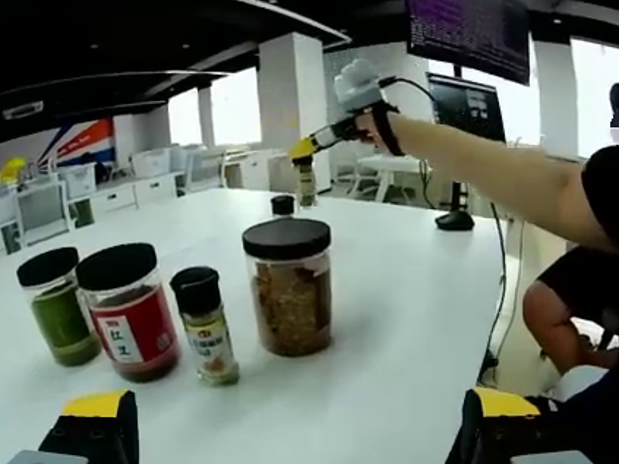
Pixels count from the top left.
Is the surface at (x=242, y=65) more remote from the camera than the surface at (x=262, y=166)? Write 1 for yes and 0 for no. Answer: 1
What's the length of the vector from the surface at (x=504, y=98) to the surface at (x=537, y=208)? Round it. Spell it out. Answer: Four hundred forty-three centimetres.
Checking: how far is the surface at (x=537, y=208) from my camera right now? Round it. Spell it out. Answer: Thirty-one centimetres.
The surface at (x=256, y=111) is how far from the camera? Round it. Spell it out. Answer: Five hundred sixteen centimetres.
